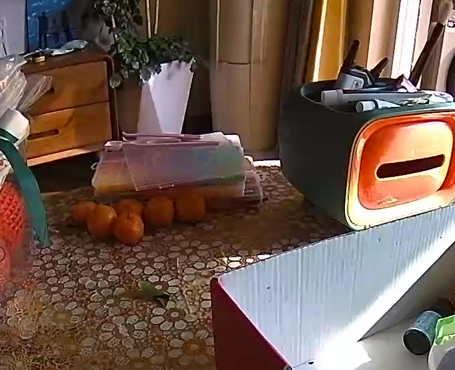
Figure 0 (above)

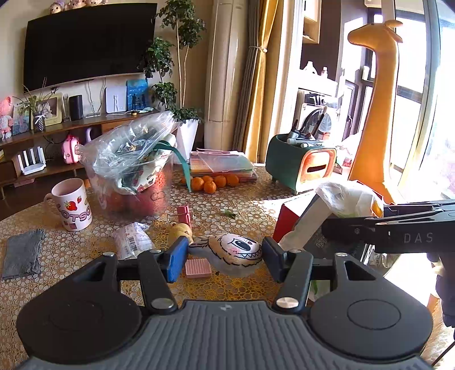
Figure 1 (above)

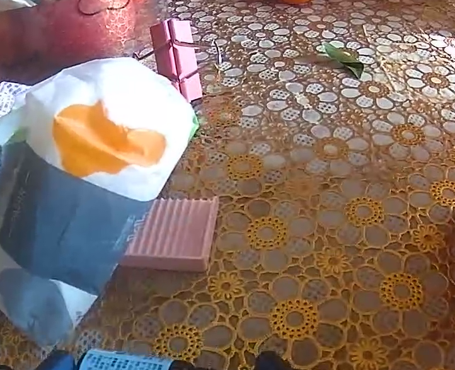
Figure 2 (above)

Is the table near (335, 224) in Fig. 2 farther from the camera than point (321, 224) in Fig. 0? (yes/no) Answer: No
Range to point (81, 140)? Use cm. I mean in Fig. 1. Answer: 139.7 cm
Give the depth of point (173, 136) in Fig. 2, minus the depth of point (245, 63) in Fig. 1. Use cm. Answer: -139.5 cm
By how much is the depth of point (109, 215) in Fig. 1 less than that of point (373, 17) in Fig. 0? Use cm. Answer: 115.7 cm
